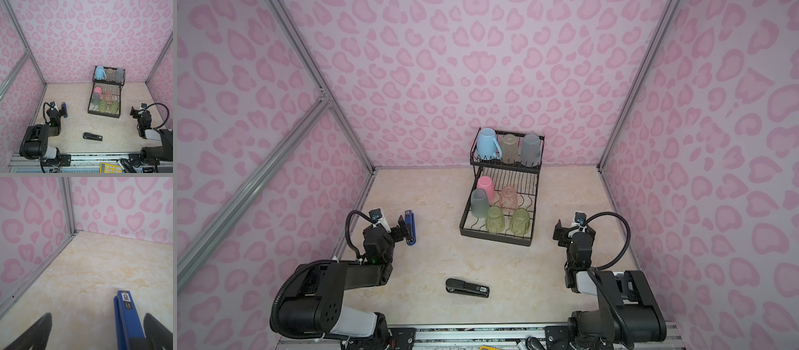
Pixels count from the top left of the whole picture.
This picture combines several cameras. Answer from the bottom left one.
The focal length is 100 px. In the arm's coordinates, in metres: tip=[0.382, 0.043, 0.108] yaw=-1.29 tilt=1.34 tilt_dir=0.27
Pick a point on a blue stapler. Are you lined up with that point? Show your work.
Blue stapler: at (127, 316)
Going straight down, the gripper lands at: (93, 346)
Error right in the image ≈ 0.050 m
Error up in the image ≈ 0.025 m
Image right, in the arm's axes = (cos(yaw), sin(yaw)) = (cos(-1.29), sin(-1.29)) = (0.277, -0.961)
Image up, in the arm's axes = (-sin(yaw), cos(yaw)) = (0.961, 0.277)
Move = error right × image right + error up × image up = 0.050 × (0.277, -0.961) + 0.025 × (0.961, 0.277) = (0.038, -0.041) m
Goal = tip + move = (0.382, 0.043) + (0.038, -0.041) = (0.420, 0.002) m
Distance to move = √(0.038² + (-0.041)²) = 0.056 m
Lined up (within 0.02 m)? 0.056 ≥ 0.02, so no
